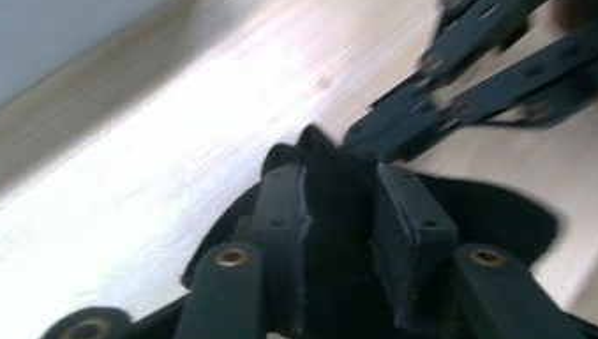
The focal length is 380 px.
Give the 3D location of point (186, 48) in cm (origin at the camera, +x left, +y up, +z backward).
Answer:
(4.8, 5.2, -16.4)

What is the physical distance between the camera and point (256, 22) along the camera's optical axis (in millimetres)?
175

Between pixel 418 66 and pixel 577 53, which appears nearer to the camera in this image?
pixel 577 53

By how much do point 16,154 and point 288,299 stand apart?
126mm

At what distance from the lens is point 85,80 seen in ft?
0.495

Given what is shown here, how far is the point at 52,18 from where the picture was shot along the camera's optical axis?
0.123m

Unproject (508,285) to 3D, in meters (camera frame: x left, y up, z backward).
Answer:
(-0.033, -0.018, -0.060)

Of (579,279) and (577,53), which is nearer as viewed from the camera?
(577,53)

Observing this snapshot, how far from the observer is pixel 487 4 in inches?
4.82

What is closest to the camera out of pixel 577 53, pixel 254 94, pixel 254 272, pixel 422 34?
pixel 254 272

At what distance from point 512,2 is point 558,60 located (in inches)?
0.90

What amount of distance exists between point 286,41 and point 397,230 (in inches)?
4.85

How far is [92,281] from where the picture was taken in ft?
0.440

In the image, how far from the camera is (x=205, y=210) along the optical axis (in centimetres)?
14.8

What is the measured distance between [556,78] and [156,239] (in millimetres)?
144

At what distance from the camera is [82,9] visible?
0.130 m

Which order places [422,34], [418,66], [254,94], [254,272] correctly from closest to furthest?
[254,272] → [418,66] → [254,94] → [422,34]

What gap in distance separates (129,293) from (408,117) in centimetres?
11.7

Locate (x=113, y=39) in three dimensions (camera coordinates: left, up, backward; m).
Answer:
(0.077, 0.054, -0.158)

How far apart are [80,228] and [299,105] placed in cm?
9.8

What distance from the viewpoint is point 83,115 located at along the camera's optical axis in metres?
0.148

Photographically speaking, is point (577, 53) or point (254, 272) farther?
point (577, 53)

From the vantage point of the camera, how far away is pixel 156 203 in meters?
0.145
